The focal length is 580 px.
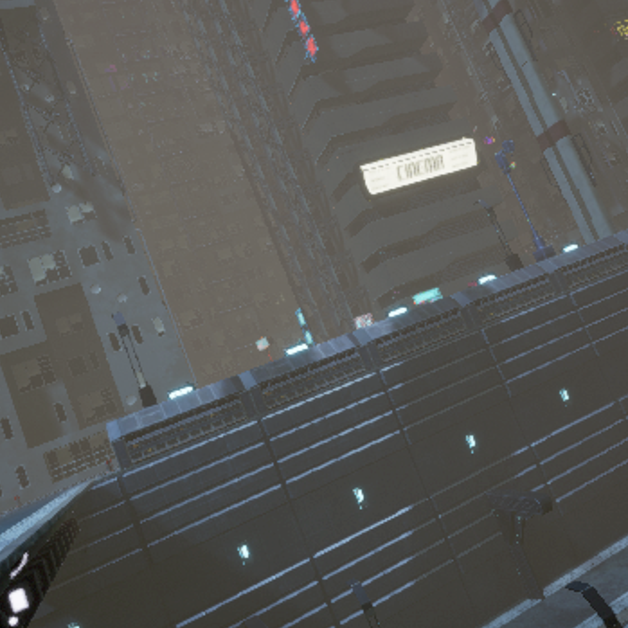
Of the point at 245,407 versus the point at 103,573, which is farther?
the point at 245,407

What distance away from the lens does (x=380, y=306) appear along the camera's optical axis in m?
45.0

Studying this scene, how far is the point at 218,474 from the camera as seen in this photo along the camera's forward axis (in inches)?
916

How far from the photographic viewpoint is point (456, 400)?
27.5 m

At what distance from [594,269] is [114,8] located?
210 ft

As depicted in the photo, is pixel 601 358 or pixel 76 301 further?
pixel 76 301

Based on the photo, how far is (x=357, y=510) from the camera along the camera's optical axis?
24945 mm

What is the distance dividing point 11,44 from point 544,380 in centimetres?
4052

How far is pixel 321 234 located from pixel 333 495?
94.1ft

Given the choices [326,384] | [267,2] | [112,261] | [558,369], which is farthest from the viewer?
[267,2]

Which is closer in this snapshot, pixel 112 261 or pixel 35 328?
pixel 35 328

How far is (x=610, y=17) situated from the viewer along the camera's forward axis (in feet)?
172

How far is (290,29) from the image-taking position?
43.5 metres

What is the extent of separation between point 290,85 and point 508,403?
30.6 m

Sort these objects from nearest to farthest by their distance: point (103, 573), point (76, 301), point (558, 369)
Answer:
point (103, 573)
point (558, 369)
point (76, 301)

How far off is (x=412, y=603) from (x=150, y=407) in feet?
45.6

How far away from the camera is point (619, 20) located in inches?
2081

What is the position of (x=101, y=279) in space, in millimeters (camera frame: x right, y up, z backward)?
(-14070, 2251, -37468)

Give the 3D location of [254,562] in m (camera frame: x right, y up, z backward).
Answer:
(-2.44, -10.03, -23.12)

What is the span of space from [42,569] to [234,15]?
49.8 meters

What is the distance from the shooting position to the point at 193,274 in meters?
65.1

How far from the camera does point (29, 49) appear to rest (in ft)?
130

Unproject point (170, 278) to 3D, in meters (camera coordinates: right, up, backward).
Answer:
(-15.90, 3.94, -62.61)
